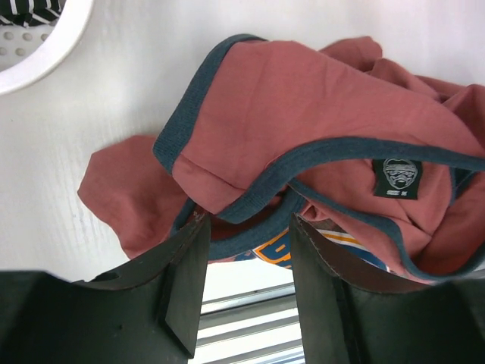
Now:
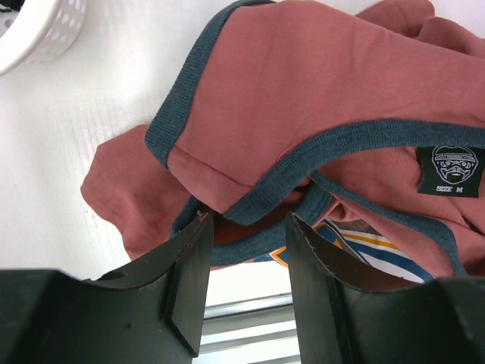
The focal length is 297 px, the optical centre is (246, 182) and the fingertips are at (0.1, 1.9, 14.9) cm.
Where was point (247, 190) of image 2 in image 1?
[241, 193]
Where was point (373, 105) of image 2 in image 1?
[339, 125]
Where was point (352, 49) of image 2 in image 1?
[324, 81]
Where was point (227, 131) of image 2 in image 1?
[225, 143]
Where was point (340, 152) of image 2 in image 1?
[315, 162]
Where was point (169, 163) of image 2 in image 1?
[173, 169]
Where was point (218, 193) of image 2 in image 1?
[215, 196]
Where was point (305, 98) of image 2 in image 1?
[287, 118]
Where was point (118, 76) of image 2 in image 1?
[113, 90]
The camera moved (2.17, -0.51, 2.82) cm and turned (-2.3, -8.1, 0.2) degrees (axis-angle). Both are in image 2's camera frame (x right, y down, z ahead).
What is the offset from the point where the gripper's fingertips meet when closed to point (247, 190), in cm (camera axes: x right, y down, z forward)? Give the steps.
In image 1: (241, 193)
Lens distortion: small
With the camera's turn undone = (241, 193) rotated by (2.3, 8.1, -0.2) degrees = (283, 181)
Parallax in x = 283 − 247 = 36 px
Pixels from centre = 283 − 246 = 37 px
Depth = (focal length × move right − pixels from centre × move ahead) / parallax = (297 × 2.17 − 37 × 2.82) / 36 = (644.49 − 104.34) / 36 = 540.15 / 36 = 15.0 cm
Right of the camera = (x − centre x) × depth / focal length = (247 − 246) × 15.0 / 297 = 0.1 cm
Down from the camera = (y − centre y) × depth / focal length = (190 − 182) × 15.0 / 297 = 0.4 cm
Offset = (right, down, depth) − fingertips = (0.1, 0.4, 15.0) − (0.1, 1.9, 14.9) = (0.0, -1.5, 0.1) cm
Between the fingers? maybe
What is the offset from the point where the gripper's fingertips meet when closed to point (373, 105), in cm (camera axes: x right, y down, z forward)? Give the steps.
In image 1: (339, 125)
Lens distortion: small
With the camera's turn undone = (339, 125) rotated by (2.3, 8.1, -0.2) degrees = (388, 108)
Parallax in x = 388 − 373 = 15 px
Pixels from centre = 388 − 246 = 142 px
Depth = (focal length × move right − pixels from centre × move ahead) / parallax = (297 × 2.17 − 142 × 2.82) / 15 = (644.49 − 400.44) / 15 = 244.05 / 15 = 16.3 cm
Right of the camera = (x − centre x) × depth / focal length = (373 − 246) × 16.3 / 297 = 7.0 cm
Down from the camera = (y − centre y) × depth / focal length = (105 − 182) × 16.3 / 297 = -4.2 cm
Offset = (right, down, depth) − fingertips = (7.0, -4.2, 16.3) − (0.1, 1.9, 14.9) = (6.9, -6.1, 1.4) cm
Between the fingers? no
